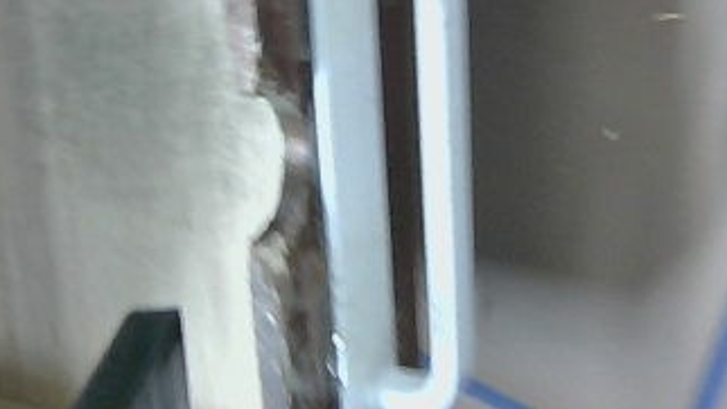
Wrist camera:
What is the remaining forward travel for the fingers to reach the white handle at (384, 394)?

0.128 m

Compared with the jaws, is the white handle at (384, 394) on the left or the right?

left

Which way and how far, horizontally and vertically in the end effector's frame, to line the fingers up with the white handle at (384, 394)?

left 0.026 m, down 0.084 m

